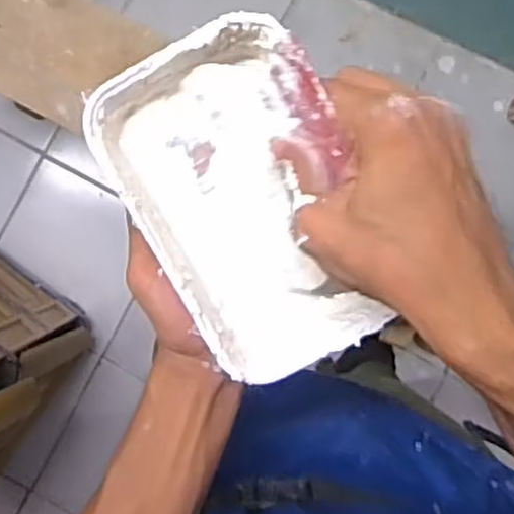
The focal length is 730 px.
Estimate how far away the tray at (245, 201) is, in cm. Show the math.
Endpoints: (170, 42), (336, 351)
Physical size: about 18.8 cm
Size in the image = sqrt((336 - 170)^2 + (351 - 42)^2) = 351 px
Distance from the camera = focal length * physical size / size in the image = 730 * 18.8 / 351 = 39.1 cm
